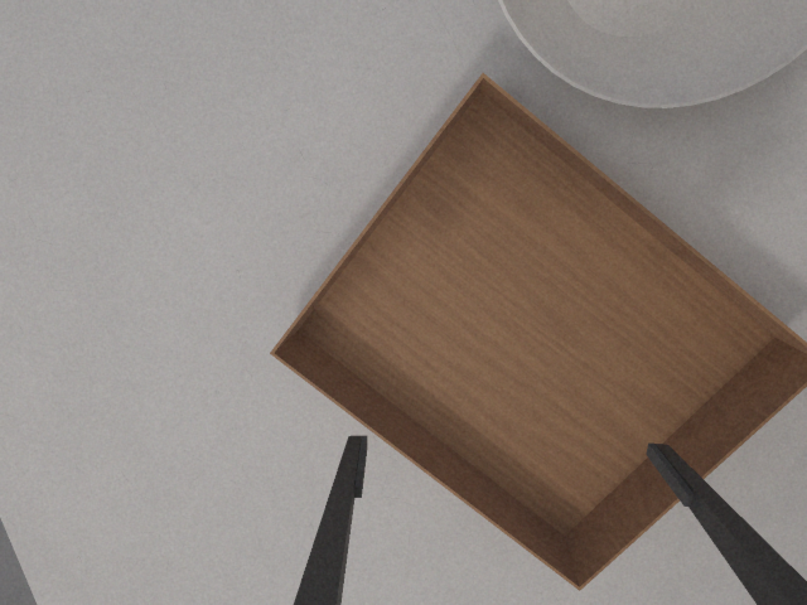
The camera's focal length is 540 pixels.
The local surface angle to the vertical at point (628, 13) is 90°.
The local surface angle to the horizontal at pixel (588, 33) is 44°.
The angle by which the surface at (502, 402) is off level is 0°.
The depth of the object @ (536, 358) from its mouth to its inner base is 41 mm.
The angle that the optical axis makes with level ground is 76°.
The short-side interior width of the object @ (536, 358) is 159 mm.
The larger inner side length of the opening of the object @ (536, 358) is 198 mm.
